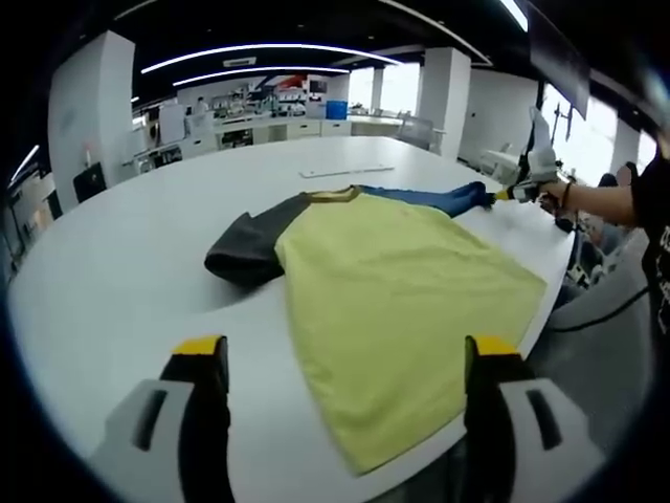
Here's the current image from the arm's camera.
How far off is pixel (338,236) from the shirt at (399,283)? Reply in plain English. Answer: The vector from the shirt at (399,283) to pixel (338,236) has a length of 12.0 cm.
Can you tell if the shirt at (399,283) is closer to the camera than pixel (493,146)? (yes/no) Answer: Yes.
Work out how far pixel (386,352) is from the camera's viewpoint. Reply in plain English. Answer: From where the picture was taken, pixel (386,352) is about 18.8 cm away.
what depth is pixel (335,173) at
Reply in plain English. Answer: From the viewpoint of this photo, pixel (335,173) is 59.0 cm away.
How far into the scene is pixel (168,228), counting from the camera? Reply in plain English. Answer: The range from the camera to pixel (168,228) is 33.7 cm.
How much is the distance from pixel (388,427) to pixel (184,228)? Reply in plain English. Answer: Measured point to point, pixel (388,427) and pixel (184,228) are 43.6 cm apart.
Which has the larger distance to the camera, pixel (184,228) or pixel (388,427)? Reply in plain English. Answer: In this photo, of pixel (184,228) and pixel (388,427), the more distant one is pixel (184,228).
